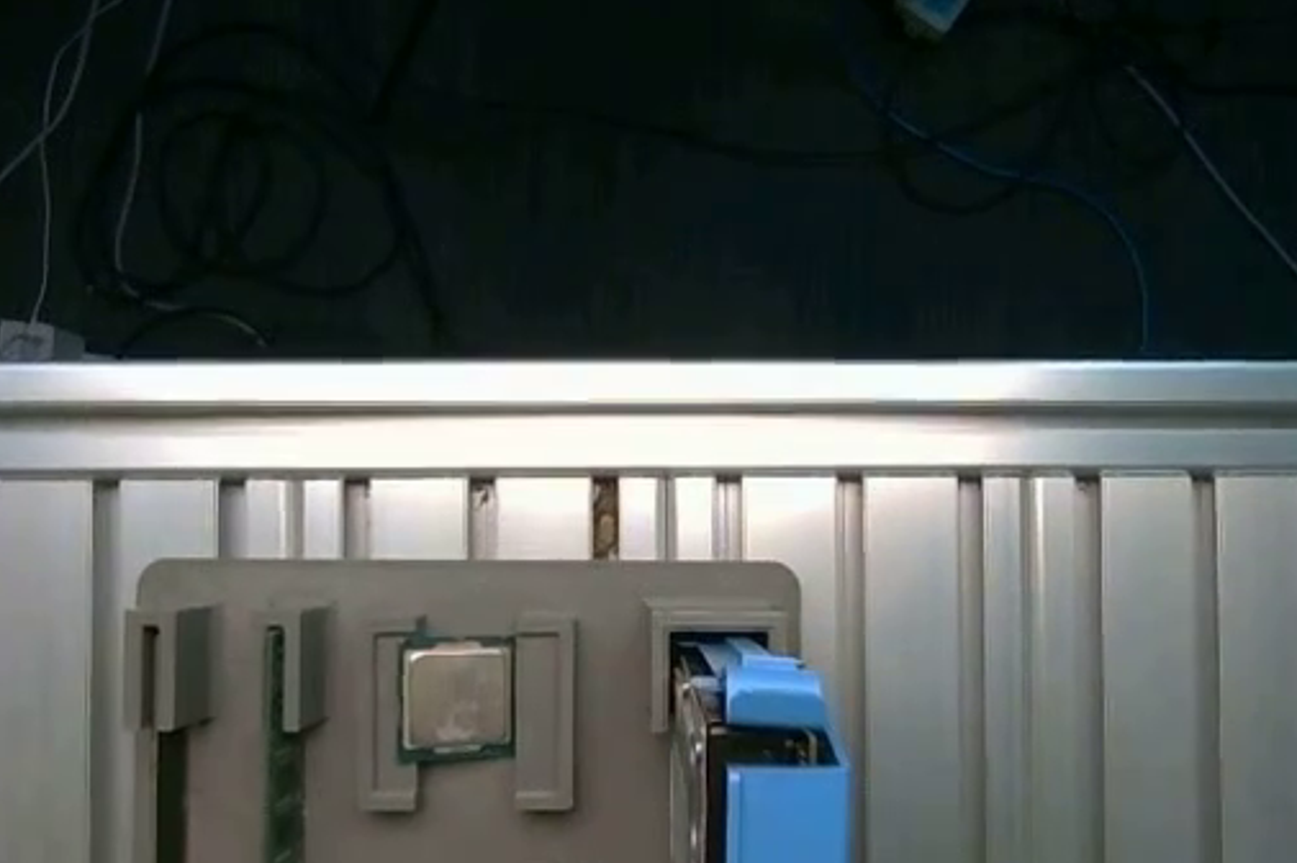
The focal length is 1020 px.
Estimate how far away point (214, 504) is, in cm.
32.3
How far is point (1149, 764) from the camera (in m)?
0.335
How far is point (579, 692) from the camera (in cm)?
31.7
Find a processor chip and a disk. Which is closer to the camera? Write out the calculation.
Processor chip: pixel (458, 699), depth ≈ 30.8 cm
Disk: pixel (764, 782), depth ≈ 16.9 cm
Comparison: 16.9 < 30.8
Closer to the camera: disk
